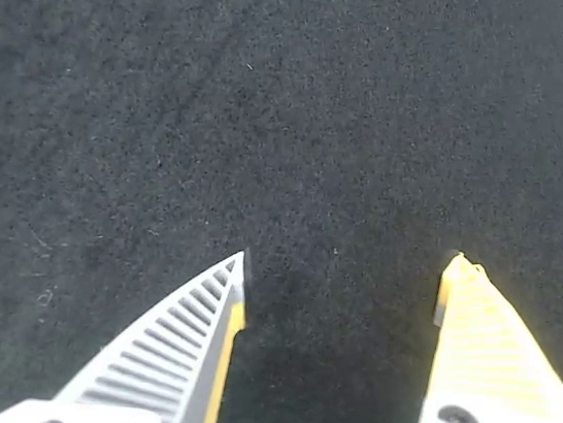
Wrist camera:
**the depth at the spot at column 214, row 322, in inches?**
around 4.2 in

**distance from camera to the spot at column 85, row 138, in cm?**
around 16.7 cm

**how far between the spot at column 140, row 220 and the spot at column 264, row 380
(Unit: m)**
around 0.070 m

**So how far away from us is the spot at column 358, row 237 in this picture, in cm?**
around 18.9 cm

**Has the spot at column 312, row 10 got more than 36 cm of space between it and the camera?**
no

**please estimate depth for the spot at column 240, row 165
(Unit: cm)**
around 18.2 cm

